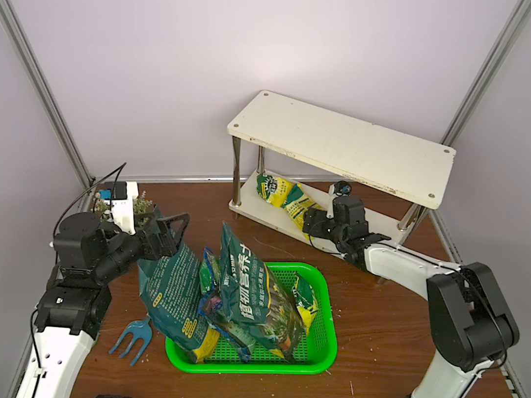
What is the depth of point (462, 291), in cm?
53.7
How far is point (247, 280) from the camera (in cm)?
73.7
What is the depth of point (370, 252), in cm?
67.6
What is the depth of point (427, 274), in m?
0.536
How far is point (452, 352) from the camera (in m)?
0.497
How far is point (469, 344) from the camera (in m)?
0.480
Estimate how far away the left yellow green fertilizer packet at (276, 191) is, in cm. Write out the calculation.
Edge pixels: (255, 185), (297, 197)
Actual size ≈ 12.9 cm
Size in pixels = √((297 − 255)² + (197 − 185)²) = 44 px
Focal length ≈ 360 px
Distance = focal length × actual size ÷ size in pixels = 360 × 12.9 ÷ 44 = 105.5 cm
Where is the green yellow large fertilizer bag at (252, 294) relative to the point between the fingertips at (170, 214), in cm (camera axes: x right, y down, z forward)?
16.2, 16.3, 3.1
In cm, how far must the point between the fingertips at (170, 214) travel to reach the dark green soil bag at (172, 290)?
15.9
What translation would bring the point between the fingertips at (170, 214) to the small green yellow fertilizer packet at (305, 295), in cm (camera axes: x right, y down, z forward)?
29.4, 19.3, 14.9
